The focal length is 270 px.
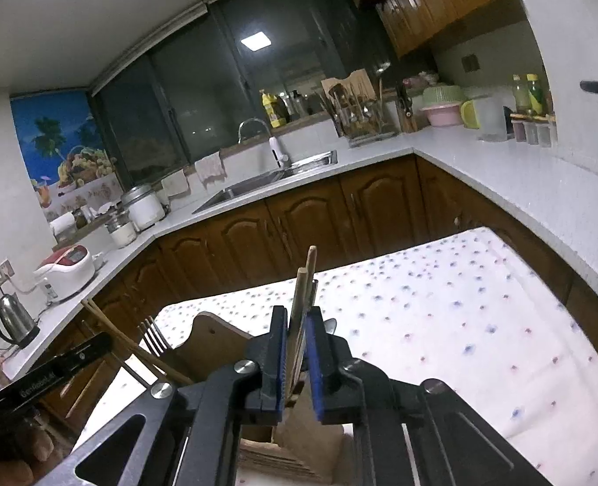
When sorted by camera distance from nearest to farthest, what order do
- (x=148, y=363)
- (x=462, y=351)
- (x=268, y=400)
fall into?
1. (x=268, y=400)
2. (x=148, y=363)
3. (x=462, y=351)

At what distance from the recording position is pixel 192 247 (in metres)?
1.397

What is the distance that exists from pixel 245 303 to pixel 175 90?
1.927 metres

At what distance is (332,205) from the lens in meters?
1.206

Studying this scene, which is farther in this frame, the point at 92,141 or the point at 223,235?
the point at 92,141

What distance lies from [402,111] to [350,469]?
154.8cm

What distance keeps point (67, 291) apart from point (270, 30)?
1984mm

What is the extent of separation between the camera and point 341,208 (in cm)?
120.8

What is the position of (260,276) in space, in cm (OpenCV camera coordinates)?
(-20.4, 18.0, 142.9)

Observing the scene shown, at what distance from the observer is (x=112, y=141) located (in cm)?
185.3

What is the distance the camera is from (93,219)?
1.498m

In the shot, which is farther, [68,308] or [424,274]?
[68,308]

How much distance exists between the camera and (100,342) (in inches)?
6.78

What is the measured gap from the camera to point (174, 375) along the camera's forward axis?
0.681 ft

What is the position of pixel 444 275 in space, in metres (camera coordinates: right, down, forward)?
(0.234, 0.052, 0.389)

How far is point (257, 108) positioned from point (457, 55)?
4.450 ft

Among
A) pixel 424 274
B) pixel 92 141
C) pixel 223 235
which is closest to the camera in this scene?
pixel 424 274

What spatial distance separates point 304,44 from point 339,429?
6.435 ft

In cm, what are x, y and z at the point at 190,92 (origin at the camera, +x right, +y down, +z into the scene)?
(-80.1, -113.3, 168.2)

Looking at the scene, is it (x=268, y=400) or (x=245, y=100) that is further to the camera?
(x=245, y=100)

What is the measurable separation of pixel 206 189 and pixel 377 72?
1428 millimetres

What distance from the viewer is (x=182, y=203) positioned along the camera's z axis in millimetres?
1880

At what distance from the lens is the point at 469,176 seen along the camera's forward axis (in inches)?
22.10
